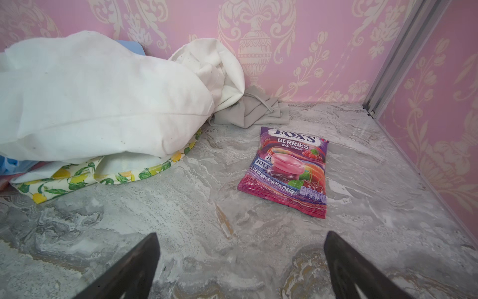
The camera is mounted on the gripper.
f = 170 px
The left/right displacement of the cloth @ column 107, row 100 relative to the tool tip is 16 cm left.
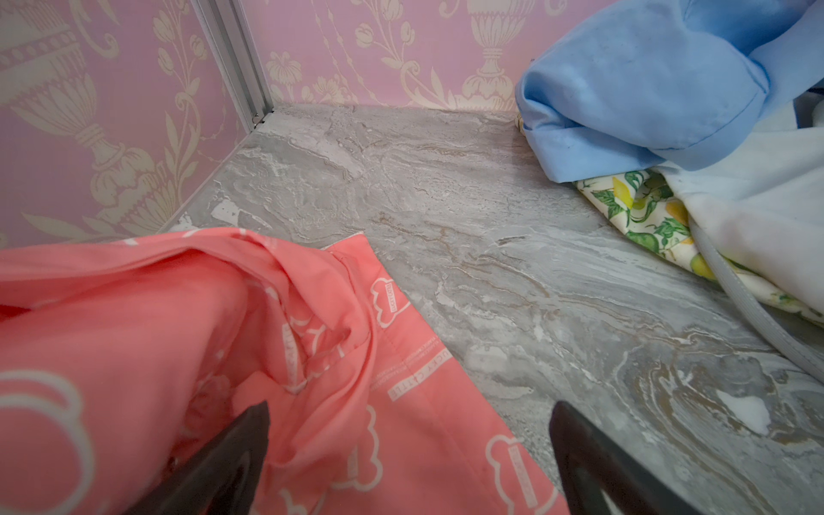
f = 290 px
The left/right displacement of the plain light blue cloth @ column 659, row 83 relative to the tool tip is 15 cm right.
